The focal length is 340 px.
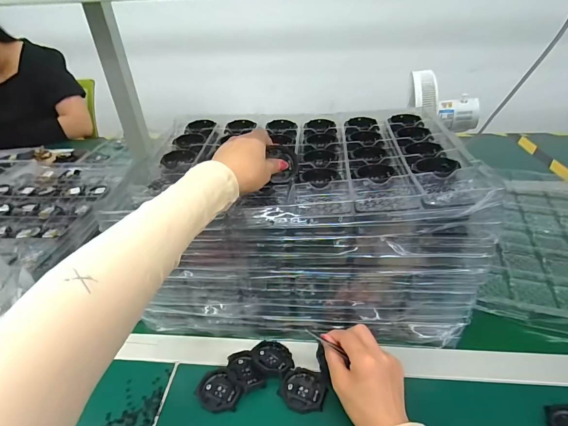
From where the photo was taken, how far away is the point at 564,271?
54.7 cm

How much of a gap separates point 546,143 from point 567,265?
2.879ft

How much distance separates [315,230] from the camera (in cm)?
37.9

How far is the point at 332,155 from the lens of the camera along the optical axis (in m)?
0.487

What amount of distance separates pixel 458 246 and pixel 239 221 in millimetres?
248

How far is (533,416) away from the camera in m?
0.375

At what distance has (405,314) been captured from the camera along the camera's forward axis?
1.425ft

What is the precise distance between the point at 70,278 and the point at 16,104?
1.491 meters

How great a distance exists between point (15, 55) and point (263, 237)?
4.541 feet

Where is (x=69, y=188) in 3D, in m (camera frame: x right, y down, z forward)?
(-0.484, -0.054, 0.764)

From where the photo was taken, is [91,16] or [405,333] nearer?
[405,333]

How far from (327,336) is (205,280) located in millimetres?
164

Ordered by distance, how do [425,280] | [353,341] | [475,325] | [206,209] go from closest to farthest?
1. [206,209]
2. [353,341]
3. [425,280]
4. [475,325]

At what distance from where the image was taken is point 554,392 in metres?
0.381

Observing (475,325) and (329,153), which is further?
(475,325)

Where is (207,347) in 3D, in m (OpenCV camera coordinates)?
(-0.102, 0.180, 0.455)

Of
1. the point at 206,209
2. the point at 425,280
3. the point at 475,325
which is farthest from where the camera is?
the point at 475,325

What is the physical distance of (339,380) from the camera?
359 millimetres

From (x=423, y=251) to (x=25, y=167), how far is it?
1.006 metres

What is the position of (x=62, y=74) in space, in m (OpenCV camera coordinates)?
(-0.831, -0.521, 1.275)

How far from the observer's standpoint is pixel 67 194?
29.33 inches

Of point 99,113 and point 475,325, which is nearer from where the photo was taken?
point 475,325

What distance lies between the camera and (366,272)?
0.399 m
